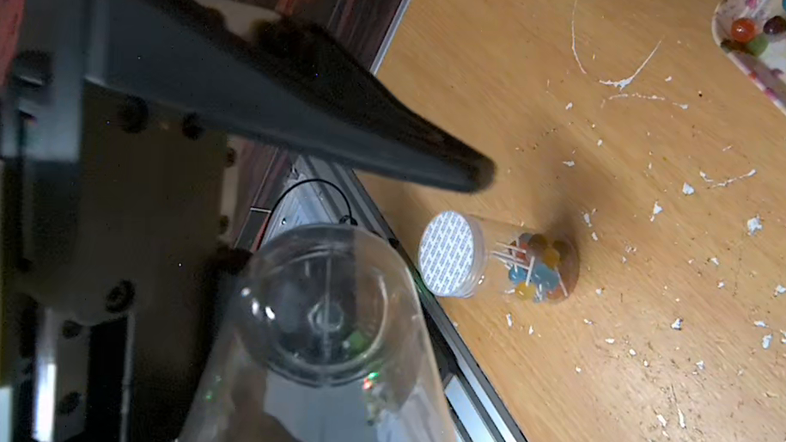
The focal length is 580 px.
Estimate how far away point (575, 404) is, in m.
0.440
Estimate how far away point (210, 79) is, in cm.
11.4
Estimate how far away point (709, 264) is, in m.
0.383
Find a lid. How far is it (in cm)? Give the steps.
Position in the image: (450, 257)
Endpoints: (440, 295), (460, 214)
Size in pixels = √((460 − 440)² + (295 − 214)²) = 83 px
True size ≈ 5.3 cm
Distance from the camera = focal length × true size ÷ size in pixels = 580 × 5.3 ÷ 83 = 37.0 cm
